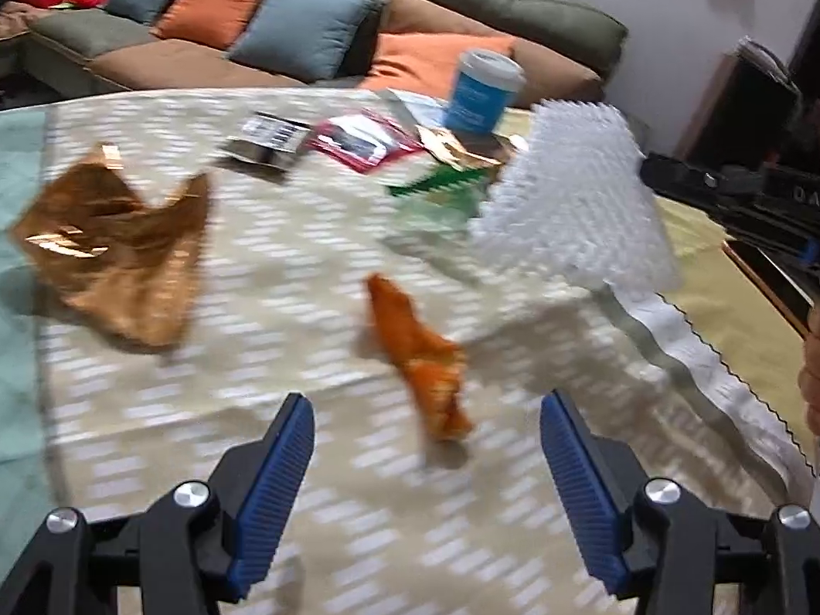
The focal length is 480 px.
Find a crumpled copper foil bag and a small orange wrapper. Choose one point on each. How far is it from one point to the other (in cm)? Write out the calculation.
Crumpled copper foil bag: pixel (121, 245), depth ≈ 17.1 cm
Small orange wrapper: pixel (423, 357), depth ≈ 18.8 cm
Gap across the image ≈ 13.6 cm
Depth gap = 18.8 - 17.1 = 1.7 cm
Total distance = sqrt(gap across the image^2 + depth gap^2) = sqrt(13.6^2 + 1.7^2) = 13.7 cm
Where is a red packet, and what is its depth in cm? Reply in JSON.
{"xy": [357, 141], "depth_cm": 32.5}
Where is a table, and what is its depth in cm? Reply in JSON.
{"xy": [353, 538], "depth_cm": 12.8}
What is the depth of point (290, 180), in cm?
26.7
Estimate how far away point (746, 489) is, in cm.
18.9
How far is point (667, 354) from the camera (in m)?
0.252
